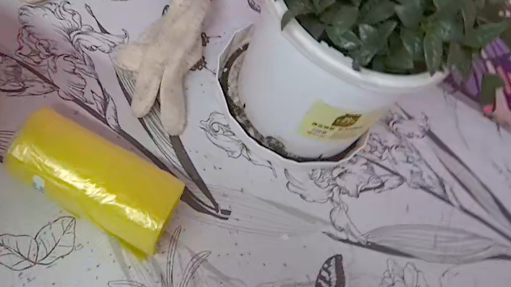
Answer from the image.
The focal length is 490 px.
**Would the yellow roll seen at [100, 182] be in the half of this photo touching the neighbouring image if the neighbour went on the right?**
No.

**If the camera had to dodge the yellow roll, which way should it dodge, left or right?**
Right.

